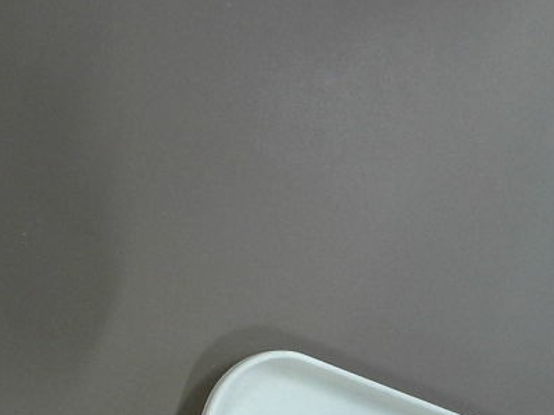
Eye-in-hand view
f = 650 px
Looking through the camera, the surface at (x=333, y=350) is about 30.5 centimeters away.
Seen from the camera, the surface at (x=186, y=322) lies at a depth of 27.4 centimeters.
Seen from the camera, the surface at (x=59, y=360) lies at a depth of 24.9 centimeters.
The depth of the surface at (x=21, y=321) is 24.4 centimeters.
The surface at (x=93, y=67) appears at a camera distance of 26.2 centimeters.
